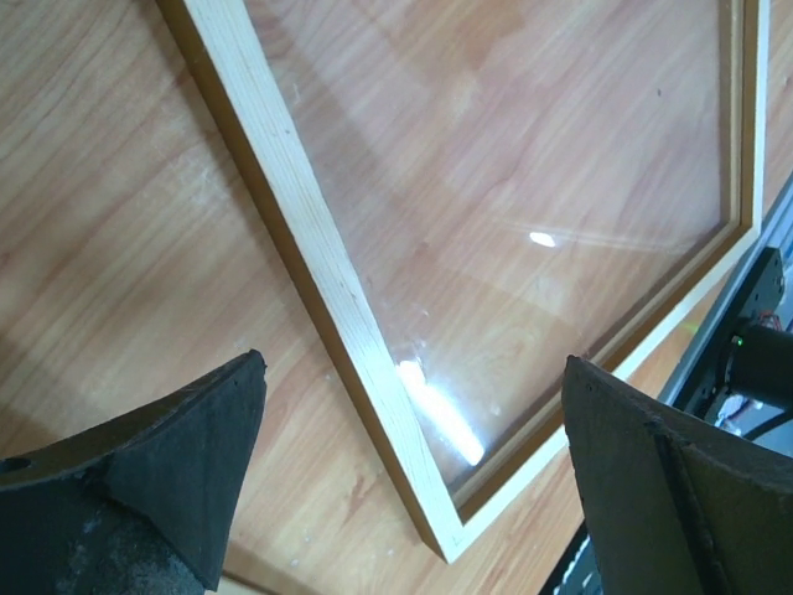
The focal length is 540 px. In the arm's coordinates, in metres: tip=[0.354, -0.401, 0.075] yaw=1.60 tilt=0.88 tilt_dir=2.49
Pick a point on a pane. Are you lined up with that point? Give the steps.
Pane: pixel (506, 120)
Where the gripper would land if it went straight down: (334, 327)
Error right in the picture ≈ 0.097 m
Error up in the picture ≈ 0.074 m
Picture right, in the arm's axes = (cos(yaw), sin(yaw)) = (cos(1.60), sin(1.60)) = (-0.029, 1.000)
Picture up, in the arm's axes = (-sin(yaw), cos(yaw)) = (-1.000, -0.029)
Move = error right × picture right + error up × picture up = 0.097 × (-0.029, 1.000) + 0.074 × (-1.000, -0.029) = (-0.077, 0.095) m
New position = tip + move = (0.354, -0.401) + (-0.077, 0.095) = (0.277, -0.306) m
Distance to move = √((-0.077)² + 0.095²) = 0.122 m
Lined up (within 0.02 m)? 0.122 ≥ 0.02, so no
